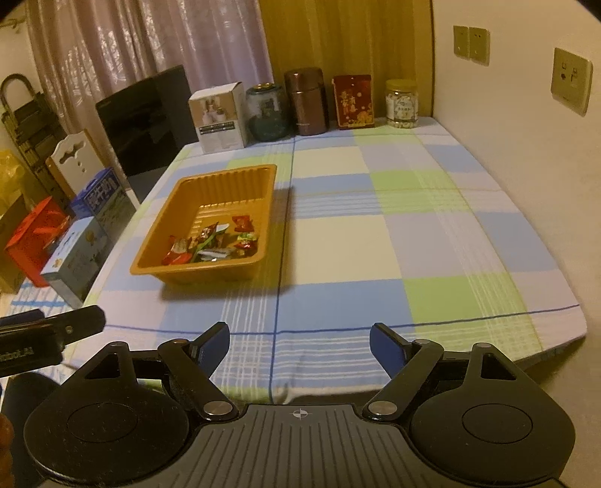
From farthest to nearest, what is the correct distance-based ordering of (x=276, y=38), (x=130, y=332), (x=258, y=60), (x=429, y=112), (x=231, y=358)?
1. (x=258, y=60)
2. (x=429, y=112)
3. (x=276, y=38)
4. (x=130, y=332)
5. (x=231, y=358)

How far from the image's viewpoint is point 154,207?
0.615 m

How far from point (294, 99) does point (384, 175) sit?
360mm

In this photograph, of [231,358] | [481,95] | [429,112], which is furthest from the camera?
[429,112]

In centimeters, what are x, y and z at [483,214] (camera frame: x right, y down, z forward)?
(34.3, -8.6, 43.7)

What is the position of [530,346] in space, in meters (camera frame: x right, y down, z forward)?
(0.297, 0.111, 0.257)

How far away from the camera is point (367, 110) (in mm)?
708

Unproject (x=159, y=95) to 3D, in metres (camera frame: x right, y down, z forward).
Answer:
(-0.499, -0.590, 0.786)

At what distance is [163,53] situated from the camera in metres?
1.232

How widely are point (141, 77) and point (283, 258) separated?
5.637 feet

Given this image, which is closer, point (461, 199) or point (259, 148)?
point (461, 199)

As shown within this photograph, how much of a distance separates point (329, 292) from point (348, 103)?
0.588m

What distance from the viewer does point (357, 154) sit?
64.4 centimetres

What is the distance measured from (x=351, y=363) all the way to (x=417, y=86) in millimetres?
853

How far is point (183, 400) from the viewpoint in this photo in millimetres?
64

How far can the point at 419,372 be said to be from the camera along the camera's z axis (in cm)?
7.2

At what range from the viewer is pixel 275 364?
0.316 meters

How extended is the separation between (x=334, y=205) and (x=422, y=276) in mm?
216

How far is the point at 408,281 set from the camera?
1.206 ft

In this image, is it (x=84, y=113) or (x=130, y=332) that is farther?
(x=84, y=113)

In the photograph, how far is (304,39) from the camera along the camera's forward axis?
63.1cm

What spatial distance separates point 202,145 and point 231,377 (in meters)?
0.694

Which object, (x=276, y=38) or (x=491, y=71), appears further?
(x=276, y=38)
